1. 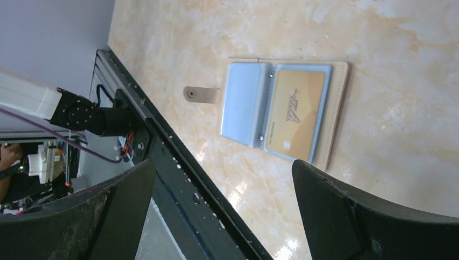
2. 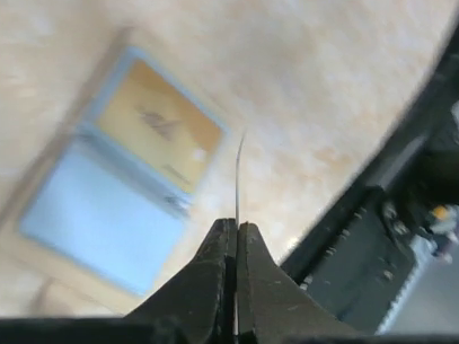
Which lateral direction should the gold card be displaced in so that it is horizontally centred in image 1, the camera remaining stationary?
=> left
